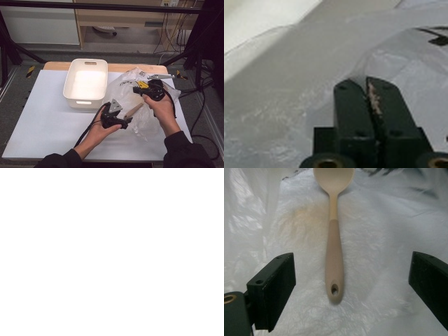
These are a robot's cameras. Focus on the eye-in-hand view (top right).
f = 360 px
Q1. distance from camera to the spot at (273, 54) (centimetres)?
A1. 24.2 centimetres

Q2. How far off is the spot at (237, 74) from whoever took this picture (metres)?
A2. 0.230 metres

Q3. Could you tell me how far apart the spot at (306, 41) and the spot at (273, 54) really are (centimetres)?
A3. 2.9 centimetres

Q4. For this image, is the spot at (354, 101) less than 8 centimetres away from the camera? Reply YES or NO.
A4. NO

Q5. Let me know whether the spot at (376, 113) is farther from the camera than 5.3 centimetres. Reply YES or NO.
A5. YES

